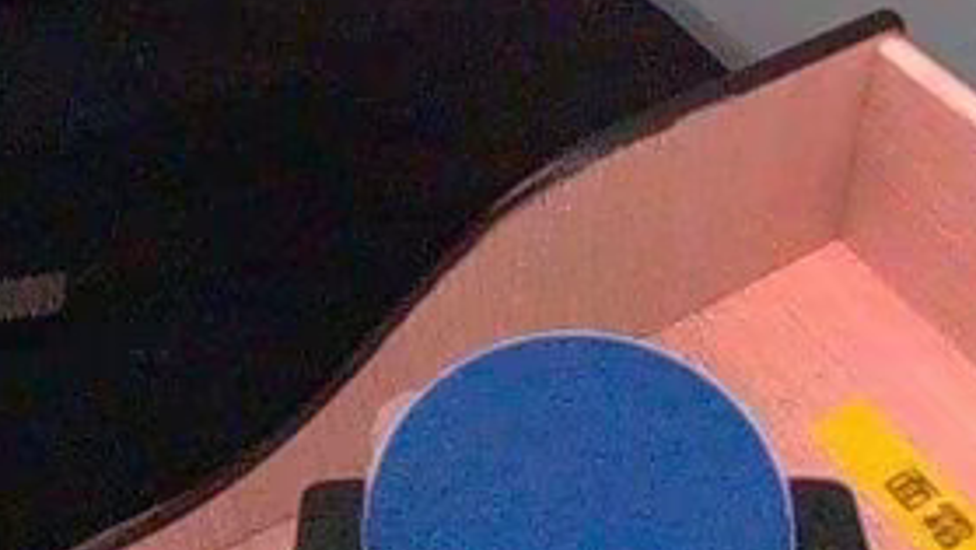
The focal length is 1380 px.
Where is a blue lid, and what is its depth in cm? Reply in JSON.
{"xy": [582, 537], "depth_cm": 14.5}
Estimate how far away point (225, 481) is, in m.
0.231
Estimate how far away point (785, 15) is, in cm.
44.1
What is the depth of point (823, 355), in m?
0.269
